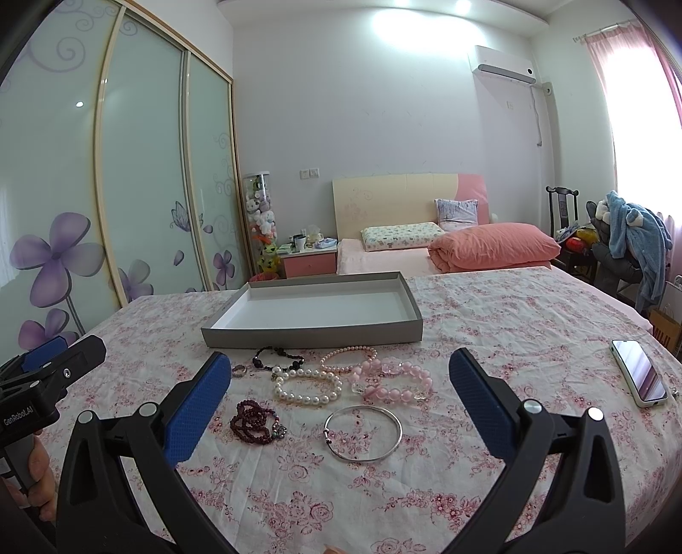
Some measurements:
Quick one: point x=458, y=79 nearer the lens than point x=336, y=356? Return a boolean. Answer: false
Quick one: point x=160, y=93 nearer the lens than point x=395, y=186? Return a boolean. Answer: true
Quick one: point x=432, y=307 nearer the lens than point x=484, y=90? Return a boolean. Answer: true
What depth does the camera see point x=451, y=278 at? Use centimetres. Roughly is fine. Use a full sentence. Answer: Measured from the camera, point x=451, y=278 is 54 centimeters away.
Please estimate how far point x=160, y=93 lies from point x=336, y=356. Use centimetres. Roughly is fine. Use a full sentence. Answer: From point x=160, y=93 to point x=336, y=356 it is 176 centimeters.
